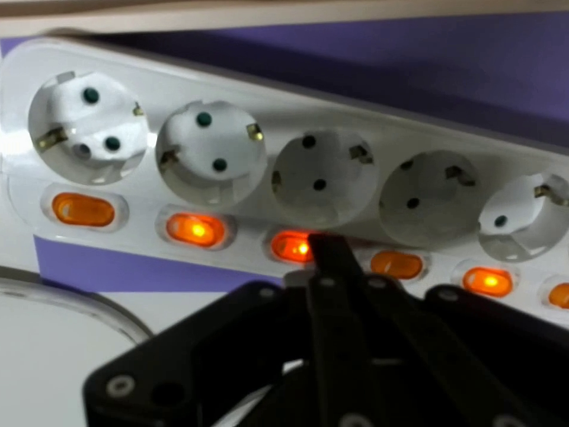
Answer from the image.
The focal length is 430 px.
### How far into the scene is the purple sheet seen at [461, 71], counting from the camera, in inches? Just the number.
7.6

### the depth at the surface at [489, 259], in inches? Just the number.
7.5

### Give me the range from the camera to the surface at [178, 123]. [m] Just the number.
0.162

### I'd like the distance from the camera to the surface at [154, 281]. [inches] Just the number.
8.4

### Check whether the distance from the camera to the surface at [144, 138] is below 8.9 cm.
no

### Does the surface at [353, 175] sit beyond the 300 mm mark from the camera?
no

